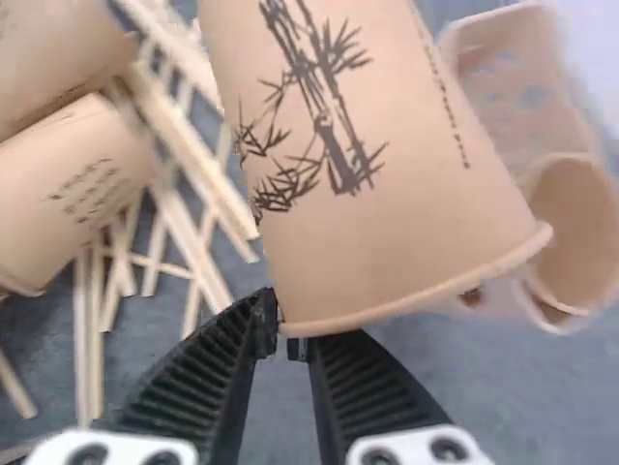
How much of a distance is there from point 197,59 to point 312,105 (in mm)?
251

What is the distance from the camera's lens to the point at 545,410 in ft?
1.26

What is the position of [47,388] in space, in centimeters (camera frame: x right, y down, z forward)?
(-15.0, 9.3, 25.7)

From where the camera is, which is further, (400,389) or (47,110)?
(47,110)

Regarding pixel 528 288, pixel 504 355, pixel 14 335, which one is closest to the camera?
pixel 528 288

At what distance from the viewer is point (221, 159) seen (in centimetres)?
31.2

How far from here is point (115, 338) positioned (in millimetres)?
273

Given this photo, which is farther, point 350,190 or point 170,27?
point 170,27

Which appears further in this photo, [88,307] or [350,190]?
[88,307]

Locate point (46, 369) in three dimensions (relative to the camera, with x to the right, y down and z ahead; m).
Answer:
(-0.151, 0.082, 0.258)

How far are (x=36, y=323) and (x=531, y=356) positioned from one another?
1.254 ft

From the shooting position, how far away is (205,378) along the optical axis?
0.310 ft

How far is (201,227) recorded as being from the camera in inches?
11.78

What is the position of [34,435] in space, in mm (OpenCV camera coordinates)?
(-155, 118, 251)

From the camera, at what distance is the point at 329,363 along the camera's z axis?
0.10 meters

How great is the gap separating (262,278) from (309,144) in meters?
0.22

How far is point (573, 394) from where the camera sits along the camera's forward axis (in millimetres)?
397

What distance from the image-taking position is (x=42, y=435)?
25.2cm

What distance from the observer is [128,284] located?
27.6cm

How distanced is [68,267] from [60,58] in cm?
12.0

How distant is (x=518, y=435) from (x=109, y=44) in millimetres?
417

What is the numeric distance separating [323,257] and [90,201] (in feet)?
0.57

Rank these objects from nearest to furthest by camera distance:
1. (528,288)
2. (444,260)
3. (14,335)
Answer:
(444,260) → (528,288) → (14,335)
